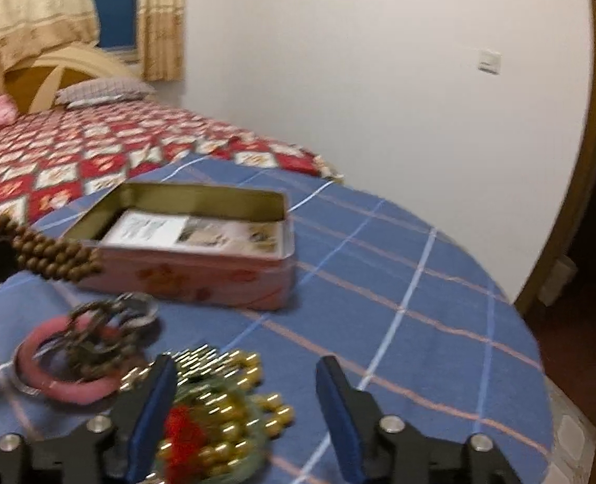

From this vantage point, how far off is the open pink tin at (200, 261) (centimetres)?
23.0 cm.
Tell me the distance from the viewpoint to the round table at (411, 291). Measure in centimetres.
30.9 cm.
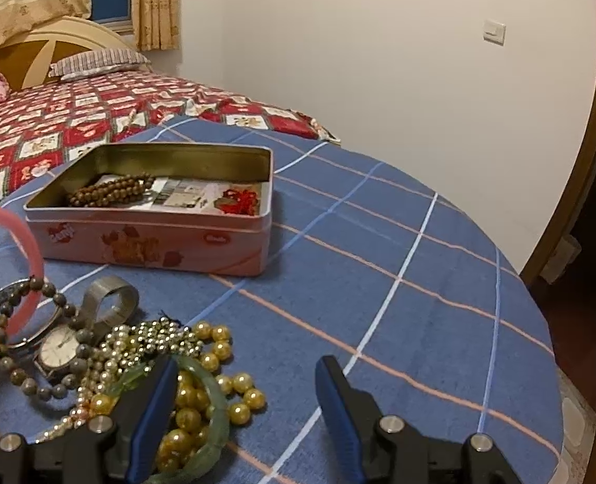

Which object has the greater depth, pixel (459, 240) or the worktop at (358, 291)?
Pixel (459, 240).
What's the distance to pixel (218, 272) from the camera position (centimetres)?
22.4 cm.
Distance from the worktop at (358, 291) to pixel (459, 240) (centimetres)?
16.3 cm.
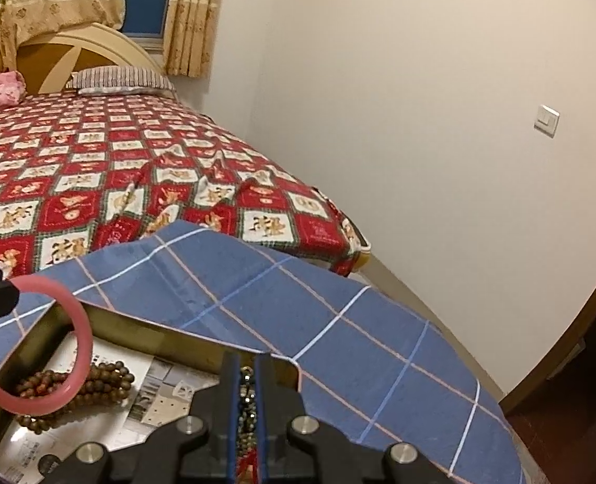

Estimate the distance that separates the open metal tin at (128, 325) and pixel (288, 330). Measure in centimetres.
15.4 cm.
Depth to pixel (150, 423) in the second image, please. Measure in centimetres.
7.1 cm.
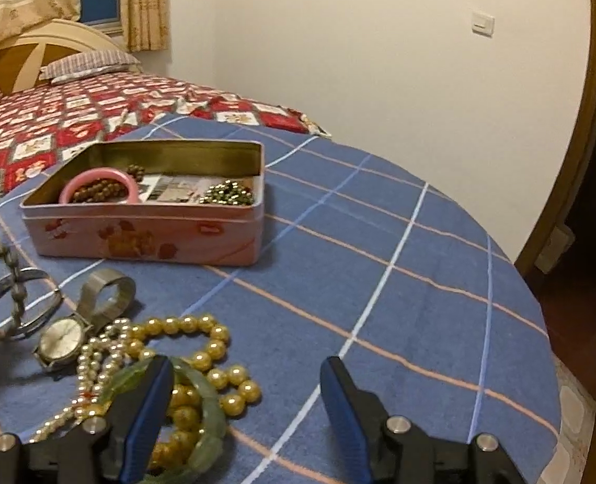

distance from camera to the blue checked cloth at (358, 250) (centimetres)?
27.1 cm.
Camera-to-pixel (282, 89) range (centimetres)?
187.2 cm.
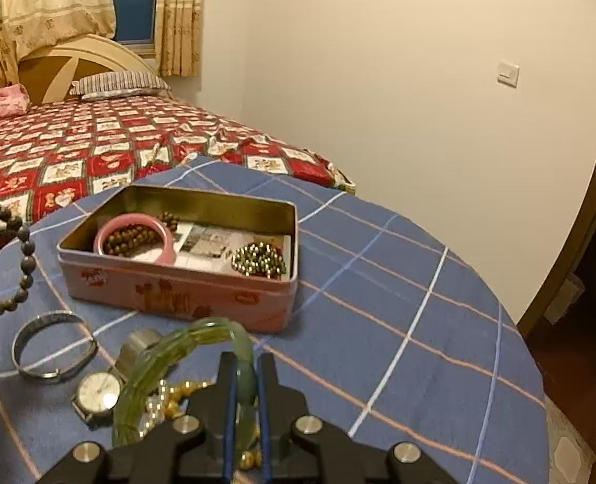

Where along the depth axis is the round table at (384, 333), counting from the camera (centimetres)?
26.5 cm.
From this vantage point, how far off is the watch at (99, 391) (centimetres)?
15.0 cm.
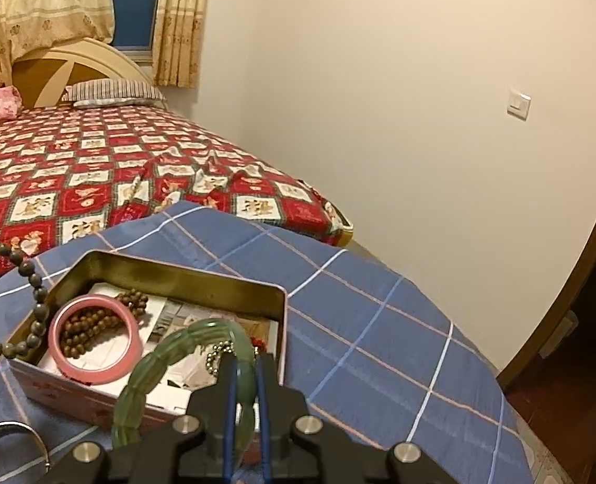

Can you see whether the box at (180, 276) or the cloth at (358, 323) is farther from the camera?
The cloth.
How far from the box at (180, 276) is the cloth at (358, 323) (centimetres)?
19.5 cm.
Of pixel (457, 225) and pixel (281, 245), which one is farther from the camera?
Pixel (457, 225).
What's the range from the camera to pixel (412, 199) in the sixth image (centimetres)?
141.4 cm.
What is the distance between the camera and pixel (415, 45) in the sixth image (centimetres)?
122.1 cm.
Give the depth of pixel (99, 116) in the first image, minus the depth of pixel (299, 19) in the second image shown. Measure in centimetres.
-46.5 cm.
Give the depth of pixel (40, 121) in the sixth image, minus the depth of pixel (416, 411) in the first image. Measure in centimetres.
92.4 cm.
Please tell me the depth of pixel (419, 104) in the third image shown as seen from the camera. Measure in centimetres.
128.4 cm.
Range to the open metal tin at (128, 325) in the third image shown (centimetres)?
21.3 cm.
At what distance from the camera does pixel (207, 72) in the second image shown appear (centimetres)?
230.2 cm.
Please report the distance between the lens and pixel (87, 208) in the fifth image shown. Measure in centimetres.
34.8 cm.
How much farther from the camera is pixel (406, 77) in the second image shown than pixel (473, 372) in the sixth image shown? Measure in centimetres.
97.0 cm.
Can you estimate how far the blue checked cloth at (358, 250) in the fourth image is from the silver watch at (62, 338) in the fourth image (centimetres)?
23.0 cm.
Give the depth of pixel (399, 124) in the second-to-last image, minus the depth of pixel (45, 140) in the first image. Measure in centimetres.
69.4 cm.
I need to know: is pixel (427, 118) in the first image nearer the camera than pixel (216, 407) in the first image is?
No.
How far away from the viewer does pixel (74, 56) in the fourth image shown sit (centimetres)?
138.2 cm.
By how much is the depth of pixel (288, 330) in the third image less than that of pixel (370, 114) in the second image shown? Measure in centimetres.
120.2 cm.
